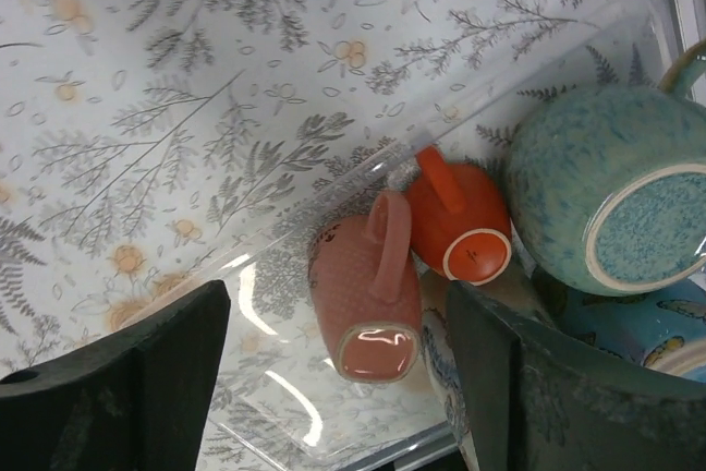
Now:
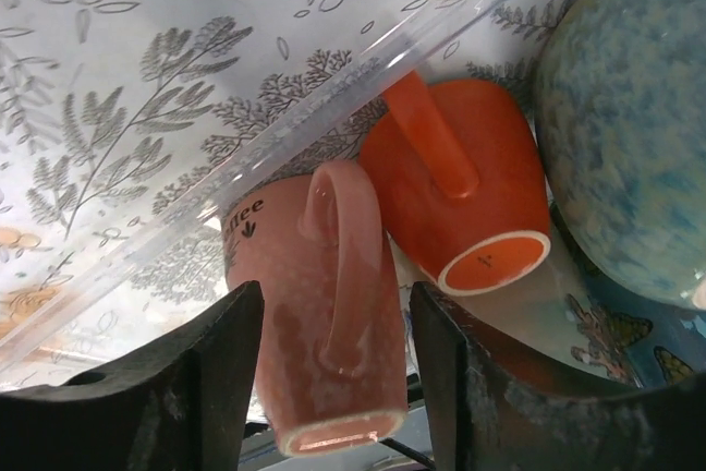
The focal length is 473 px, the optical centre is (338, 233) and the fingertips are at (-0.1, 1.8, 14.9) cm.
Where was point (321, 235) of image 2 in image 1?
[374, 237]
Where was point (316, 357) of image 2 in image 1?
[366, 291]
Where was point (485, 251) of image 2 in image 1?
[472, 247]
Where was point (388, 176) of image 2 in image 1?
[418, 211]
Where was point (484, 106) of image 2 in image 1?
[473, 174]
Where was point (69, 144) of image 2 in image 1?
[246, 170]
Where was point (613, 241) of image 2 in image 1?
[540, 229]
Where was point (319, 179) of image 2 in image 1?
[380, 199]
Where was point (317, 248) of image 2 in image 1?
[372, 243]
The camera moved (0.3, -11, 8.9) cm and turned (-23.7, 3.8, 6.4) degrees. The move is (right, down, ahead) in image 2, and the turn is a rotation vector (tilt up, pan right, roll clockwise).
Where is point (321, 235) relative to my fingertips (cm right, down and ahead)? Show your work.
Same point in image 1: (374, 237)
Lens distortion: small
Without the rotation = (374, 237) rotated by (23.7, -3.8, -6.4) degrees = (332, 28)
Disparity in y = 28 - 235 = -207 px
Pixels from centre = 28 - 233 = -205 px
Depth = (focal length · move down - pixels from centre · move ahead) / disparity = (473 · (-11) - (-205) · 8.9) / (-207) = (-5203 - (-1824.5)) / (-207) = -3378.5 / (-207) = 16.3 cm
Right of the camera = (x - centre x) · depth / focal length = (321 - 338) · 16.3 / 473 = -0.6 cm
Down from the camera = (y - centre y) · depth / focal length = (235 - 233) · 16.3 / 473 = 0.1 cm
Offset = (right, down, depth) - fingertips = (-0.6, 0.1, 16.3) - (-0.1, 1.8, 14.9) = (-0.5, -1.7, 1.4) cm
Is that point where the fingertips would close? no
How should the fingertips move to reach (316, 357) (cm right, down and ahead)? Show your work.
Same point in image 1: (366, 291)
Lens distortion: small
Without the rotation = (366, 291) rotated by (23.7, -3.8, -6.4) degrees = (330, 90)
Disparity in y = 90 - 357 = -267 px
Pixels from centre = 90 - 233 = -143 px
Depth = (focal length · move down - pixels from centre · move ahead) / disparity = (473 · (-11) - (-143) · 8.9) / (-267) = (-5203 - (-1272.7)) / (-267) = -3930.3 / (-267) = 14.7 cm
Right of the camera = (x - centre x) · depth / focal length = (316 - 338) · 14.7 / 473 = -0.7 cm
Down from the camera = (y - centre y) · depth / focal length = (357 - 233) · 14.7 / 473 = 3.9 cm
Offset = (right, down, depth) - fingertips = (-0.7, 3.9, 14.7) - (-0.1, 1.8, 14.9) = (-0.6, 2.1, -0.2) cm
Is that point where the fingertips would close? maybe
